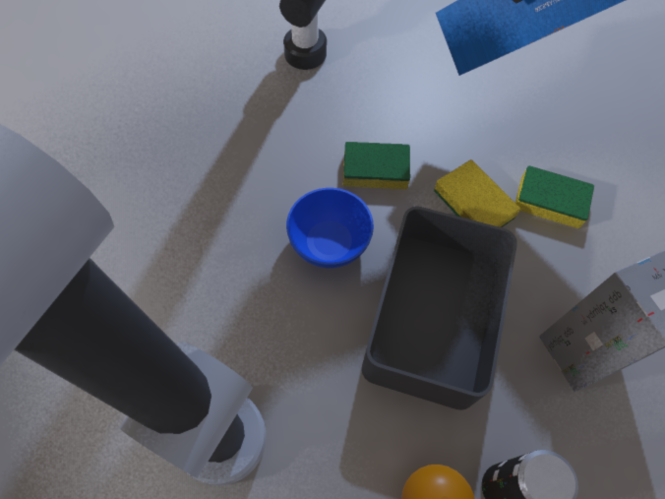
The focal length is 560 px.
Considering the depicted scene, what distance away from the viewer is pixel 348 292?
72.3 centimetres

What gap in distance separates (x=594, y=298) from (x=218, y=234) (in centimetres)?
46.4

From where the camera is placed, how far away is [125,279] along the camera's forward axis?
72.4 cm

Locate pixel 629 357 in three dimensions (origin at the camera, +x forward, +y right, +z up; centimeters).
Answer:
(55.3, 28.8, -10.5)

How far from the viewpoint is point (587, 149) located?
2.730ft

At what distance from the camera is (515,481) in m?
0.514

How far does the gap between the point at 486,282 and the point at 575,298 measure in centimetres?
11.5

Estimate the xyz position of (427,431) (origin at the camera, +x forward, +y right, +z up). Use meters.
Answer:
(0.649, 0.110, -0.211)

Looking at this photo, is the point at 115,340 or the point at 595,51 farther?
the point at 595,51

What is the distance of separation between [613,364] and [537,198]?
25.9 cm

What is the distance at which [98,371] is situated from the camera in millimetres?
306

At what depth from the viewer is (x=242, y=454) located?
0.599 metres

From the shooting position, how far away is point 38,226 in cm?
22.1

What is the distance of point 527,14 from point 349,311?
403 millimetres

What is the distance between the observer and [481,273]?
0.737 metres

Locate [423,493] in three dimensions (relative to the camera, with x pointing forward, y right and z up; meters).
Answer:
(0.560, 0.091, -0.244)

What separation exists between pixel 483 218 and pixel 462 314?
132 millimetres

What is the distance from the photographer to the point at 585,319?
1.956ft

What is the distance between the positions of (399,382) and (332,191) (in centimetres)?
26.2
